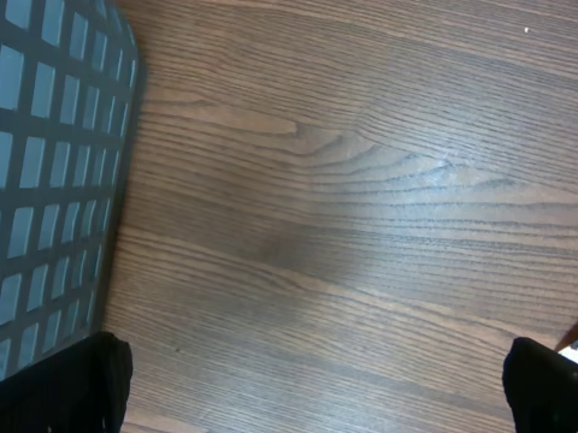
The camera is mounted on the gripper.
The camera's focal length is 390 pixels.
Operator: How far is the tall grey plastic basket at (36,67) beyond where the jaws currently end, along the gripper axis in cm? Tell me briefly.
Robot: Close to 13.3 centimeters.
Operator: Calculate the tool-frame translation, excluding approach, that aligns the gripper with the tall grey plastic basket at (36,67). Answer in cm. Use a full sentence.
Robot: It's 13.6 centimeters left and 5.5 centimeters up in the gripper's frame.
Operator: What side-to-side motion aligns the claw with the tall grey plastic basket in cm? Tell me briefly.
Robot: Around 13.6 centimeters left.
